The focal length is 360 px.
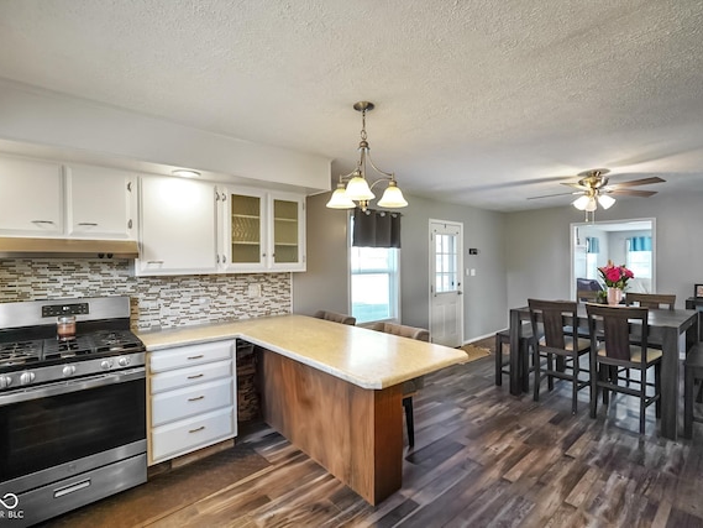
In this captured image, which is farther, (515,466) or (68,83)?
(515,466)

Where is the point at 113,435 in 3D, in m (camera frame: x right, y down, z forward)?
(-1.44, 1.04, 2.23)

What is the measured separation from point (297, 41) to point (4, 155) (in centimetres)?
192

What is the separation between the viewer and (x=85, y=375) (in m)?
2.11

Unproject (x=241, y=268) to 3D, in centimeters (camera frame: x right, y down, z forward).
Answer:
(-93, 4, 310)

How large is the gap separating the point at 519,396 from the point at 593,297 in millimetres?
1801

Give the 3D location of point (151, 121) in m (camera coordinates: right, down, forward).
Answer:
(-1.32, -0.94, 2.44)

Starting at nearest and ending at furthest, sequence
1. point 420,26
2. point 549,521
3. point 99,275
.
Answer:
point 420,26, point 549,521, point 99,275

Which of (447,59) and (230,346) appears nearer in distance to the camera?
(447,59)

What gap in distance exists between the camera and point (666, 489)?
7.03 ft

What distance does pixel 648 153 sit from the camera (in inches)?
121

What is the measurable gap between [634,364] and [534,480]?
147 centimetres

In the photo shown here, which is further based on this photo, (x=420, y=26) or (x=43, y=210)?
(x=43, y=210)

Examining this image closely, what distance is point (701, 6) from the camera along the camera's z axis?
1328 mm

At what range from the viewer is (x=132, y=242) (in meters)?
2.54

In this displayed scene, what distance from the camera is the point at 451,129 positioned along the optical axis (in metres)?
2.60

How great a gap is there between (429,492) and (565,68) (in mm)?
2472

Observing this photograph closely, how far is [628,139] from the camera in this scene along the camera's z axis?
8.93ft

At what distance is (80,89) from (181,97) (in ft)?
1.72

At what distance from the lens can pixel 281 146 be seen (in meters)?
3.00

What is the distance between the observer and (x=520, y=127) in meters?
2.56

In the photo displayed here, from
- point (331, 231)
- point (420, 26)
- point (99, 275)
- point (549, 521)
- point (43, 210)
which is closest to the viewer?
point (420, 26)

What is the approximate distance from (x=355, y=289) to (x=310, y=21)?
3.22 meters
